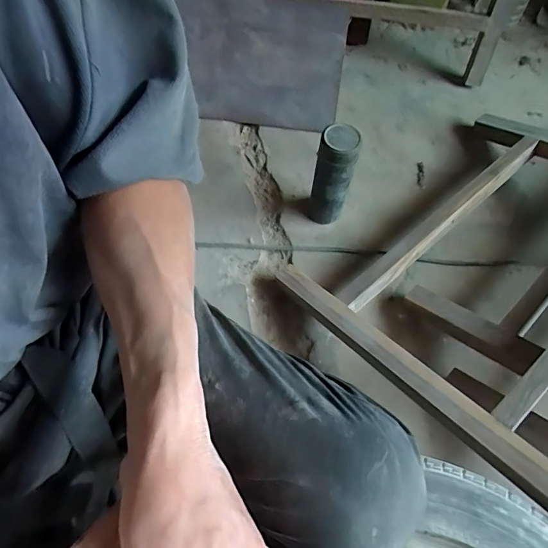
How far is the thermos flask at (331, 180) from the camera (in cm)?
78.2
